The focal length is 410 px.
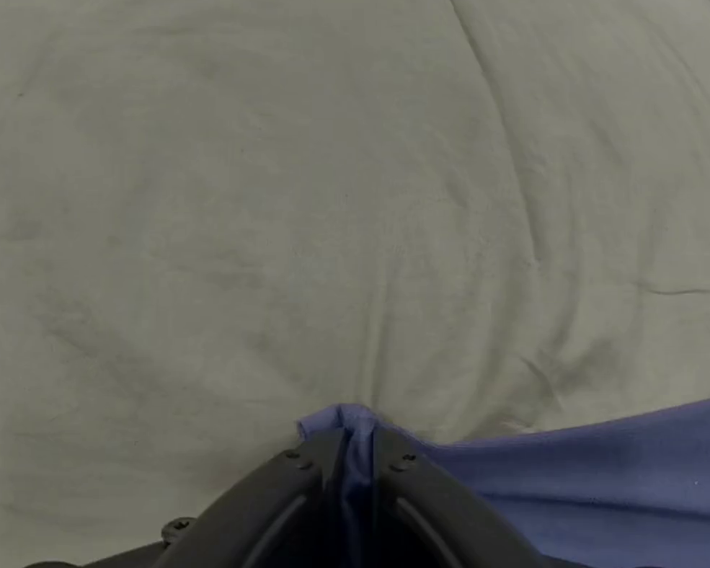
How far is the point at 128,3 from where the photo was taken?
0.573 ft

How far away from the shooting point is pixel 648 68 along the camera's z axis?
216 millimetres

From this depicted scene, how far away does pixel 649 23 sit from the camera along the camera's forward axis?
0.864 ft

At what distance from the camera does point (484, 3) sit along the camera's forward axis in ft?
0.688
